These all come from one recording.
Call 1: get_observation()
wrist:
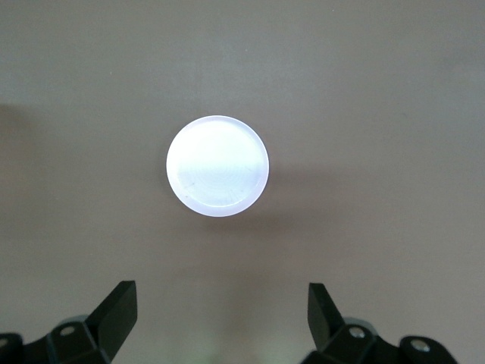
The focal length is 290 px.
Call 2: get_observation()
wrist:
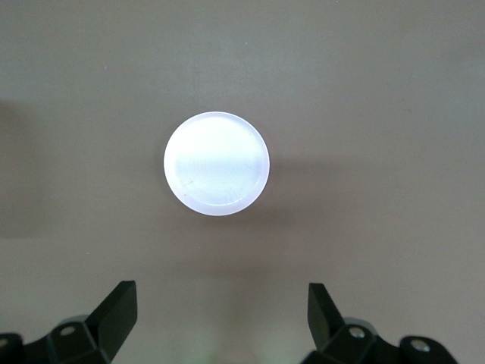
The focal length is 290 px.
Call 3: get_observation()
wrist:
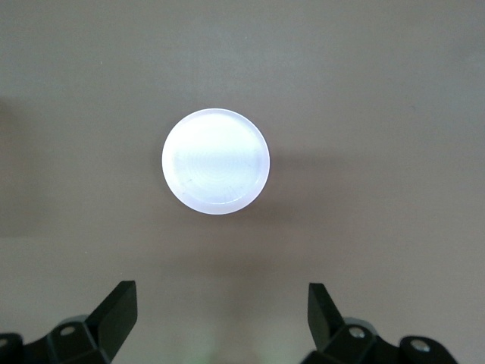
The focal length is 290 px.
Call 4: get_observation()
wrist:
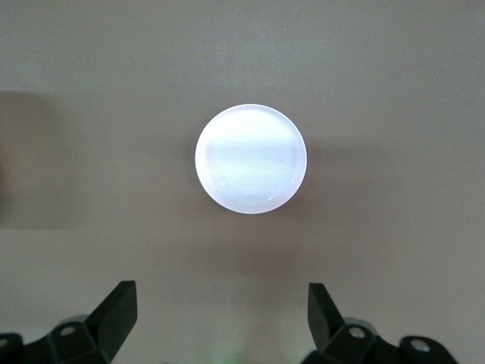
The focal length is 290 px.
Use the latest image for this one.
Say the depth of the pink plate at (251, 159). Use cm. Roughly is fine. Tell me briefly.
50 centimetres, roughly.
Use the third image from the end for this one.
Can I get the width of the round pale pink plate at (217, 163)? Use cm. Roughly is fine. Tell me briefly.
18 centimetres, roughly.
